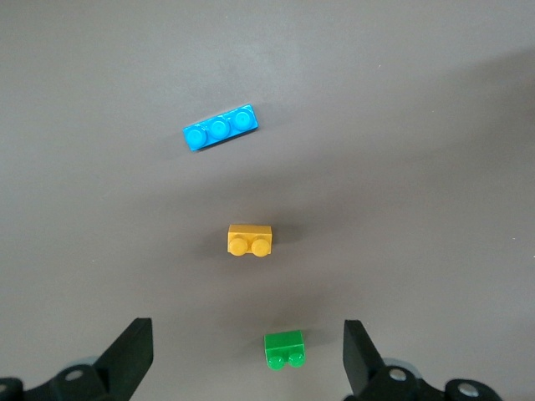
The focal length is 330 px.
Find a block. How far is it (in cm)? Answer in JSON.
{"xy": [238, 121], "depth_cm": 40.5}
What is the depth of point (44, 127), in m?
0.44
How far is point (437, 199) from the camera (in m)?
0.50
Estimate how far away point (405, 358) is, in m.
0.58
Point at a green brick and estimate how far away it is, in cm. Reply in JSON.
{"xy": [285, 347], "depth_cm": 51.1}
